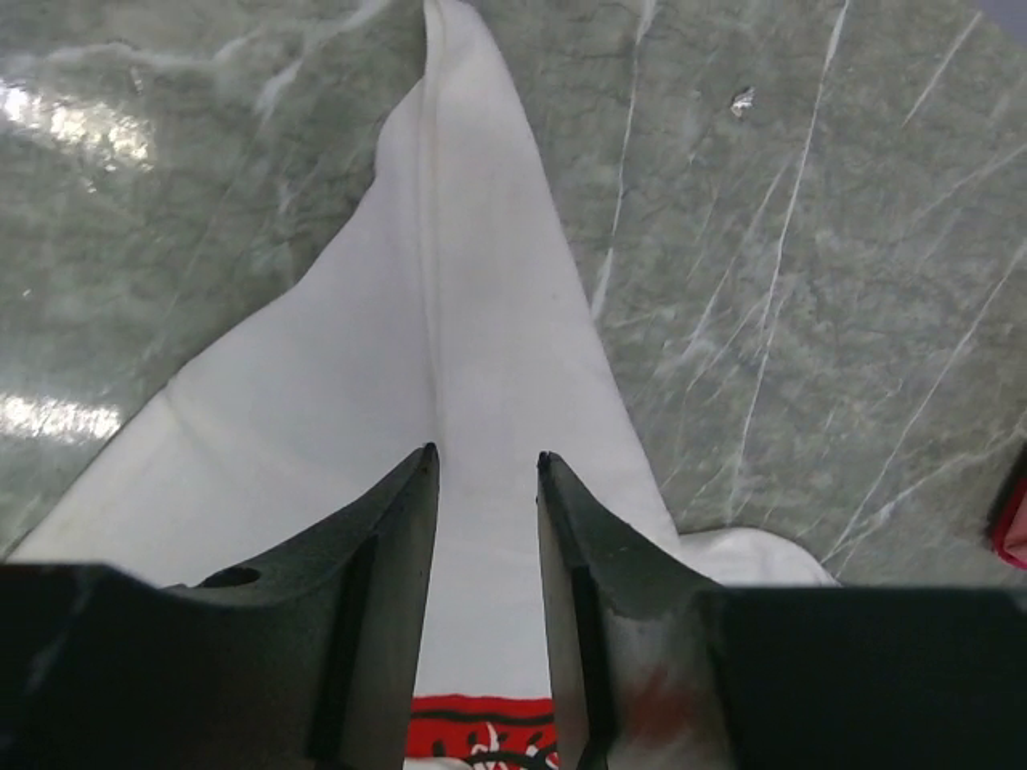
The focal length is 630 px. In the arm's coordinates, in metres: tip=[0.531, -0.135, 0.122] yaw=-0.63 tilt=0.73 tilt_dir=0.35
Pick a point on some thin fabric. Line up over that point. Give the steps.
Thin fabric: pixel (437, 324)
Going straight down, the gripper lands at: (375, 362)
Offset right in the image ≈ 0.026 m
Offset up in the image ≈ 0.012 m
Image right, in the arm's axes = (cos(yaw), sin(yaw)) = (cos(-0.63), sin(-0.63)) = (0.808, -0.589)
Image up, in the arm's axes = (-sin(yaw), cos(yaw)) = (0.589, 0.808)
Move = offset right × image right + offset up × image up = 0.026 × (0.808, -0.589) + 0.012 × (0.589, 0.808) = (0.028, -0.006) m
Goal = tip + move = (0.531, -0.135) + (0.028, -0.006) = (0.559, -0.141) m
Distance to move = √(0.028² + (-0.006)²) = 0.029 m
Lined up before moving (within 0.02 m)? 0.029 ≥ 0.02, so no
